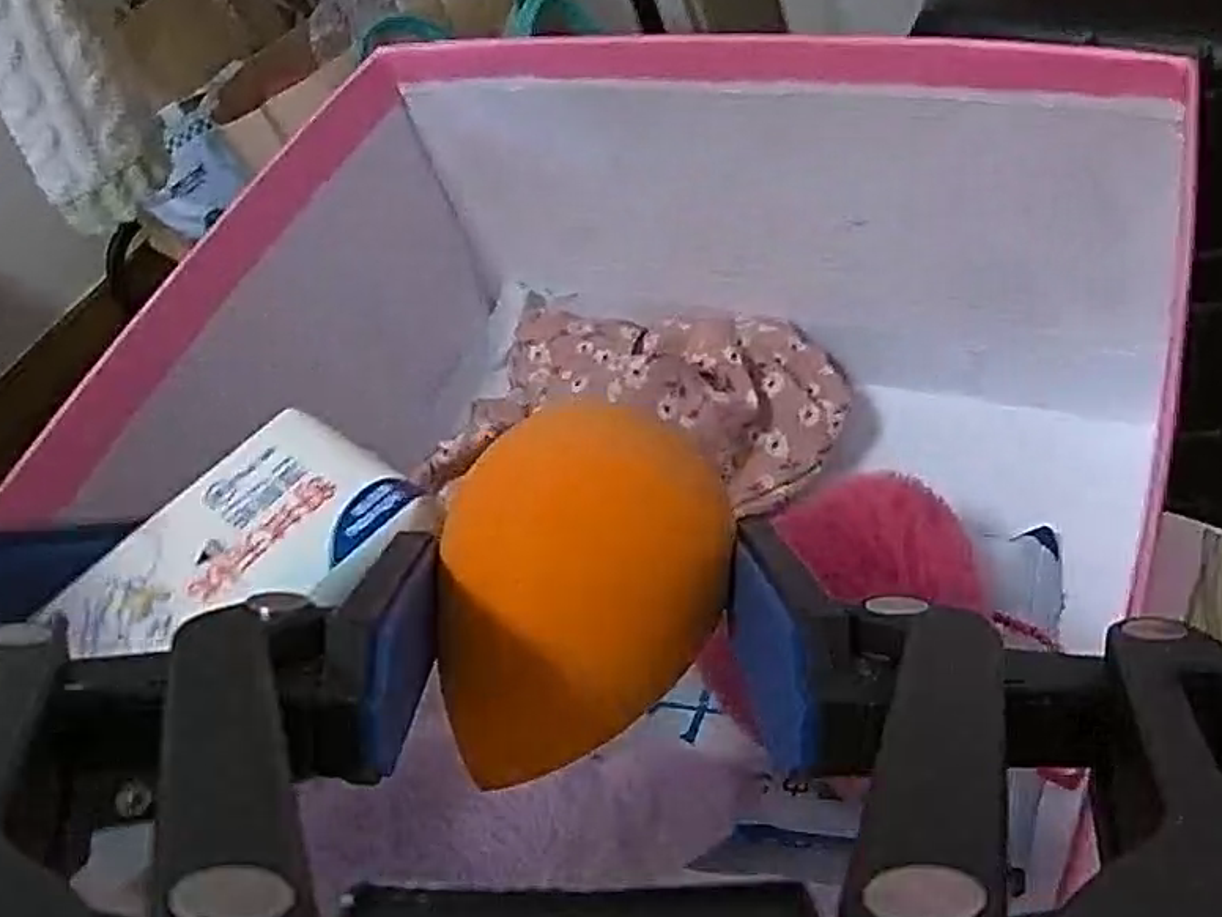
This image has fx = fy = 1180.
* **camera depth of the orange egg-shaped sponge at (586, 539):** 13 cm.
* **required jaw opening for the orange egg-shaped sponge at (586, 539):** 3 cm.
